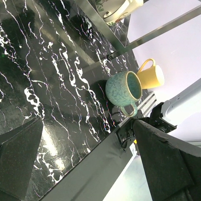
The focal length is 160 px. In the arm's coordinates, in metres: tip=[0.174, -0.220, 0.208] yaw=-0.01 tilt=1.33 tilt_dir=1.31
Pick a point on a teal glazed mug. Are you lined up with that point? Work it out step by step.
Teal glazed mug: pixel (123, 89)
Where the gripper would land, going straight down: (6, 140)
Offset right in the image ≈ 0.262 m
Offset up in the image ≈ 0.166 m
Image right, in the arm's axes = (cos(yaw), sin(yaw)) = (cos(-0.01), sin(-0.01)) = (1.000, -0.010)
Image up, in the arm's axes = (-sin(yaw), cos(yaw)) = (0.010, 1.000)
Move = offset right × image right + offset up × image up = 0.262 × (1.000, -0.010) + 0.166 × (0.010, 1.000) = (0.264, 0.163) m
Target = tip + move = (0.174, -0.220) + (0.264, 0.163) = (0.438, -0.057) m
Length of the move = √(0.264² + 0.163²) = 0.310 m
Lined up (within 0.02 m)? 0.310 ≥ 0.02, so no
